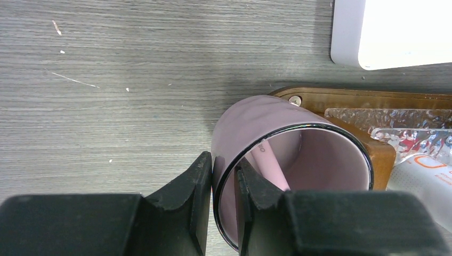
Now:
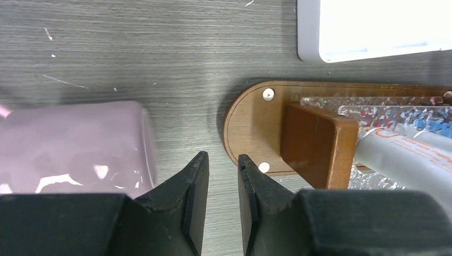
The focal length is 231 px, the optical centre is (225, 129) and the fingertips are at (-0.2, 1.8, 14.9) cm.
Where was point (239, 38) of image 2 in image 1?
[265, 36]
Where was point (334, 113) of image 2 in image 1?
[366, 134]
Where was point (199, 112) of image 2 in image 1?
[216, 116]
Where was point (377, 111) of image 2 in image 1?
[418, 135]
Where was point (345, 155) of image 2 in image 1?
[377, 186]
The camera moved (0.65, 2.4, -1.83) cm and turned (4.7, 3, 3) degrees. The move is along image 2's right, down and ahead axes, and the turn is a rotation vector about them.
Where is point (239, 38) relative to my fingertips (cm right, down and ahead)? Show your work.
In image 1: (265, 36)
Lens distortion: small
With the camera's turn undone = (265, 36) rotated by (-4.7, -3, -3) degrees = (247, 56)
Disparity in y = 56 − 38 = 18 px
Pixels from centre = 56 − 129 = -73 px
Depth = (focal length × move down − pixels from centre × move ahead) / disparity = (231 × 2.4 − (-73) × (-1.83)) / 18 = (554.4 − 133.59) / 18 = 420.81 / 18 = 23.4 cm
Right of the camera = (x − centre x) × depth / focal length = (239 − 225) × 23.4 / 231 = 1.4 cm
Down from the camera = (y − centre y) × depth / focal length = (38 − 129) × 23.4 / 231 = -9.2 cm
From the fingertips = (right, down, depth) − fingertips = (1.4, -9.2, 23.4) − (-0.2, 1.8, 14.9) = (1.6, -11.0, 8.5) cm
Would the fingertips close on that exact spot? no
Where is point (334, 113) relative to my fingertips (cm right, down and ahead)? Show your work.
In image 1: (366, 134)
Lens distortion: small
With the camera's turn undone = (366, 134) rotated by (-4.7, -3, -3) degrees = (351, 146)
Disparity in y = 146 − 113 = 33 px
Pixels from centre = 146 − 129 = 17 px
Depth = (focal length × move down − pixels from centre × move ahead) / disparity = (231 × 2.4 − 17 × (-1.83)) / 33 = (554.4 − (-31.11)) / 33 = 585.51 / 33 = 17.7 cm
Right of the camera = (x − centre x) × depth / focal length = (334 − 225) × 17.7 / 231 = 8.4 cm
Down from the camera = (y − centre y) × depth / focal length = (113 − 129) × 17.7 / 231 = -1.2 cm
From the fingertips = (right, down, depth) − fingertips = (8.4, -1.2, 17.7) − (-0.2, 1.8, 14.9) = (8.6, -3.0, 2.8) cm
Would the fingertips close on that exact spot? no
